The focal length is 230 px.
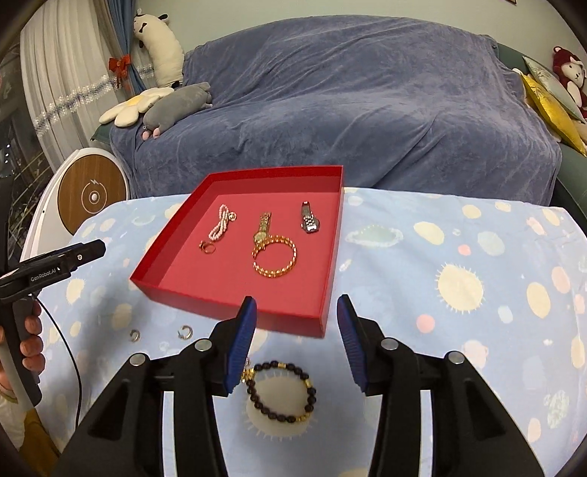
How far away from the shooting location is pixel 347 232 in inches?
11.65

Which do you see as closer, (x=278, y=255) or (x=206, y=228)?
(x=278, y=255)

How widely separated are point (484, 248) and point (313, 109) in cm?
72.0

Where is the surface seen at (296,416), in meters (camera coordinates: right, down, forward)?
(0.002, 0.153, 0.156)

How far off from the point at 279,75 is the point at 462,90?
2.988 ft

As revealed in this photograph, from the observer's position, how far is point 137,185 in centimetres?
107.2

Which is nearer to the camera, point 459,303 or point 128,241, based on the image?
point 459,303

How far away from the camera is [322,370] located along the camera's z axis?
7.28 inches

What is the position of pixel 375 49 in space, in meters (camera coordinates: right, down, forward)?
(0.400, -0.924, 0.797)

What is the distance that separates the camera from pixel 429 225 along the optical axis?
286 millimetres

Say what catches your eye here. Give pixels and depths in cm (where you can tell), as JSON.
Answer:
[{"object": "dark bead bracelet", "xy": [282, 390]}, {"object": "blue-grey cover", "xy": [352, 101], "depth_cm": 75.4}, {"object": "gold ring", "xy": [208, 247]}, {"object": "light blue cloth", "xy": [464, 297], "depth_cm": 20.1}, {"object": "silver watch", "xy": [308, 218], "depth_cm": 31.6}, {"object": "gold watch", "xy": [262, 229], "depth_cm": 32.5}]

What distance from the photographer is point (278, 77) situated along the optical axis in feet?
3.193

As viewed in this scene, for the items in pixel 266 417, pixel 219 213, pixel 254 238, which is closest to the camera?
pixel 266 417

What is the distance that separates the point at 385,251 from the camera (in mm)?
265

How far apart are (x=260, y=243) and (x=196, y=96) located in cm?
121.0

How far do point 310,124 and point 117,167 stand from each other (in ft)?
3.448

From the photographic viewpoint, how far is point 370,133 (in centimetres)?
68.0

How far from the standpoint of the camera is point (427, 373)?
0.205 ft
